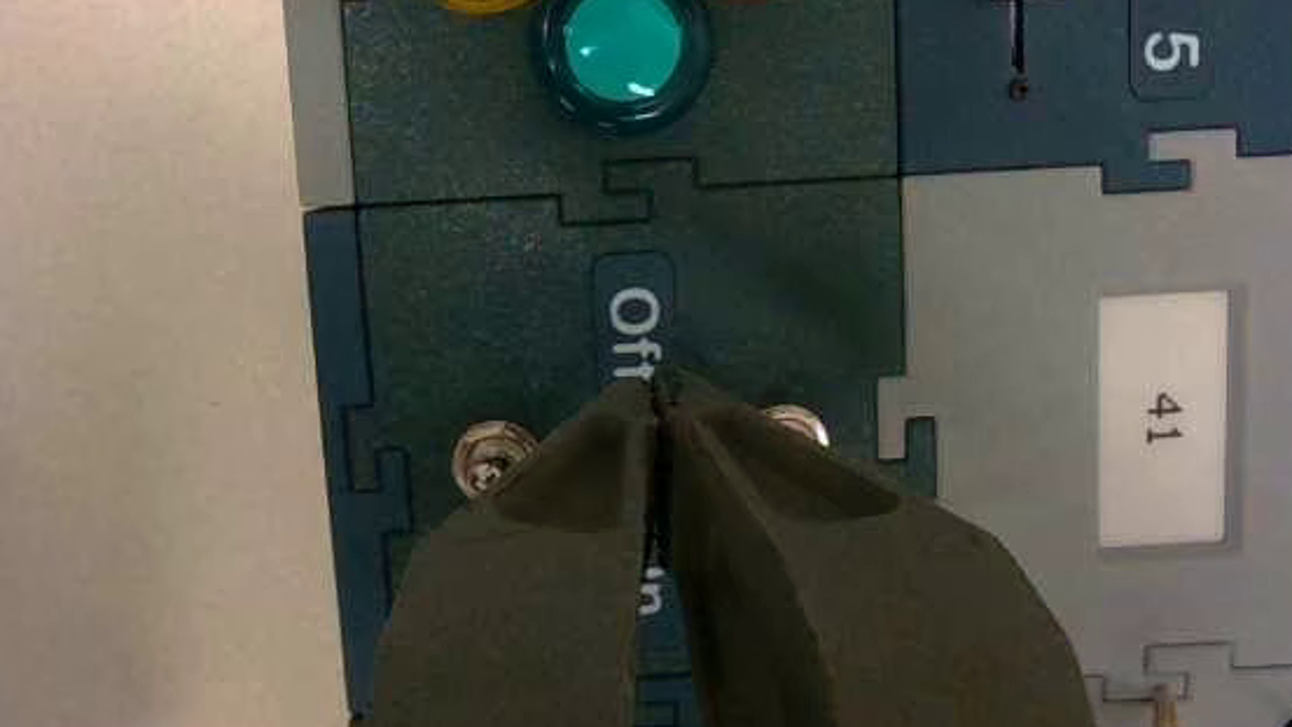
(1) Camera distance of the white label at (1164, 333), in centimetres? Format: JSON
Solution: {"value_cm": 18.6}
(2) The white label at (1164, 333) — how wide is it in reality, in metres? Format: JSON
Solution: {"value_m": 0.024}
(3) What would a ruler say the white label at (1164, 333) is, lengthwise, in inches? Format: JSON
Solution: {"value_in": 1.9}
